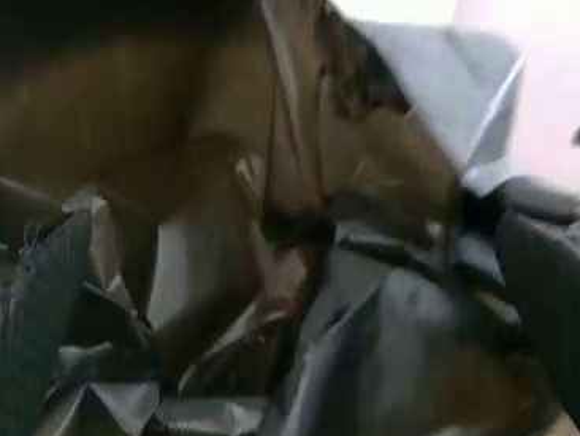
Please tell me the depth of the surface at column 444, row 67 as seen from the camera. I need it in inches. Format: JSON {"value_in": 9.7}
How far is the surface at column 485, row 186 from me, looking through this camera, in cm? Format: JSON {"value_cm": 22.8}
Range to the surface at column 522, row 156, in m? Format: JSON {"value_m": 0.704}
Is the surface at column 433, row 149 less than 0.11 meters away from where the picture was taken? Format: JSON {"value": false}
